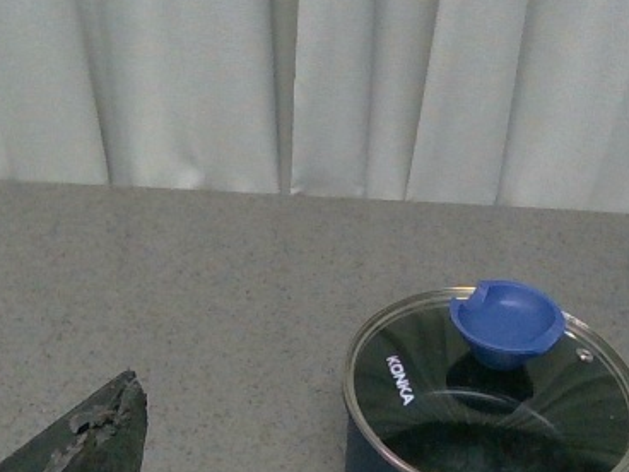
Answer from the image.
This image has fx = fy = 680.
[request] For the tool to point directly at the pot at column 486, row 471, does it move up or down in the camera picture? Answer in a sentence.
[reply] Move the hand down.
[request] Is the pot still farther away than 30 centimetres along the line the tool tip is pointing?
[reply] No
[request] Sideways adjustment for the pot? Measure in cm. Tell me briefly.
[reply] Estimate: 5.1 centimetres to the right.
